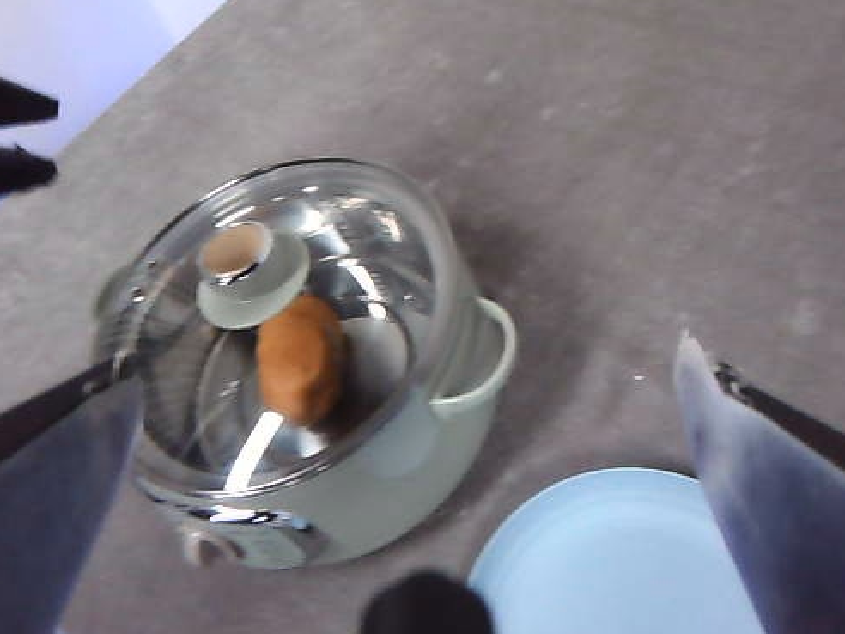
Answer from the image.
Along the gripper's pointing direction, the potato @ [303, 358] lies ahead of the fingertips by 304 millimeters.
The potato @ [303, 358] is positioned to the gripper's left.
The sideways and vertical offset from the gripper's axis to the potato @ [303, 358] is 69 millimeters to the left and 180 millimeters down.
